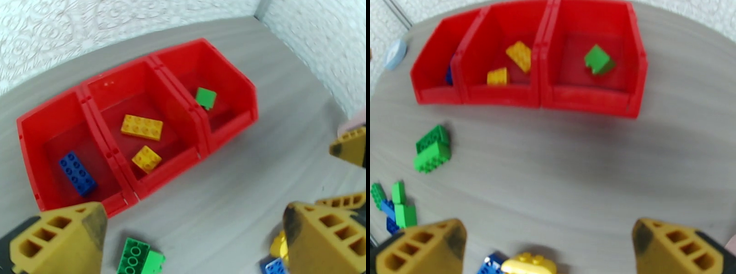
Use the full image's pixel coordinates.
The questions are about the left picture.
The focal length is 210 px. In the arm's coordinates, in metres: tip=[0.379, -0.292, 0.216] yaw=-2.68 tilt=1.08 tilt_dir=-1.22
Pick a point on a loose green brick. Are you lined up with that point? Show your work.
Loose green brick: at (140, 258)
Going straight down, the gripper lands at: (161, 232)
Offset right in the picture ~ -0.030 m
Offset up in the picture ~ -0.042 m
Picture right, in the arm's axes = (cos(yaw), sin(yaw)) = (cos(-2.68), sin(-2.68)) = (-0.895, -0.445)
Picture up, in the arm's axes = (-sin(yaw), cos(yaw)) = (0.445, -0.895)
Move = offset right * picture right + offset up * picture up = -0.030 * (-0.895, -0.445) + (-0.042) * (0.445, -0.895) = (0.008, 0.051) m
Target = tip + move = (0.379, -0.292) + (0.008, 0.051) = (0.387, -0.241) m
Distance to move = sqrt(0.008**2 + 0.051**2) = 0.052 m
Lined up (within 0.02 m)? 0.052 >= 0.02, so no
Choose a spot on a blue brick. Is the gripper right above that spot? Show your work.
Blue brick: at (78, 173)
Going straight down, the gripper lands at: (161, 232)
Offset right in the picture ~ -0.128 m
Offset up in the picture ~ 0.068 m
Picture right, in the arm's axes = (cos(yaw), sin(yaw)) = (cos(-2.68), sin(-2.68)) = (-0.895, -0.445)
Picture up, in the arm's axes = (-sin(yaw), cos(yaw)) = (0.445, -0.895)
Move = offset right * picture right + offset up * picture up = -0.128 * (-0.895, -0.445) + 0.068 * (0.445, -0.895) = (0.145, -0.004) m
Target = tip + move = (0.379, -0.292) + (0.145, -0.004) = (0.524, -0.296) m
Distance to move = sqrt(0.145**2 + (-0.004)**2) = 0.145 m
Lined up (within 0.02 m)? 0.145 >= 0.02, so no
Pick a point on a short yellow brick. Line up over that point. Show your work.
Short yellow brick: at (147, 158)
Going straight down, the gripper lands at: (161, 232)
Offset right in the picture ~ -0.027 m
Offset up in the picture ~ 0.104 m
Picture right, in the arm's axes = (cos(yaw), sin(yaw)) = (cos(-2.68), sin(-2.68)) = (-0.895, -0.445)
Picture up, in the arm's axes = (-sin(yaw), cos(yaw)) = (0.445, -0.895)
Move = offset right * picture right + offset up * picture up = -0.027 * (-0.895, -0.445) + 0.104 * (0.445, -0.895) = (0.070, -0.081) m
Target = tip + move = (0.379, -0.292) + (0.070, -0.081) = (0.449, -0.373) m
Distance to move = sqrt(0.070**2 + (-0.081)**2) = 0.107 m
Lined up before moving (within 0.02 m)? 0.107 >= 0.02, so no
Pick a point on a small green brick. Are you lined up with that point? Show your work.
Small green brick: at (206, 98)
Going straight down, the gripper lands at: (161, 232)
Offset right in the picture ~ 0.063 m
Offset up in the picture ~ 0.221 m
Picture right, in the arm's axes = (cos(yaw), sin(yaw)) = (cos(-2.68), sin(-2.68)) = (-0.895, -0.445)
Picture up, in the arm's axes = (-sin(yaw), cos(yaw)) = (0.445, -0.895)
Move = offset right * picture right + offset up * picture up = 0.063 * (-0.895, -0.445) + 0.221 * (0.445, -0.895) = (0.042, -0.226) m
Target = tip + move = (0.379, -0.292) + (0.042, -0.226) = (0.421, -0.518) m
Distance to move = sqrt(0.042**2 + (-0.226)**2) = 0.230 m
Lined up (within 0.02 m)? 0.230 >= 0.02, so no
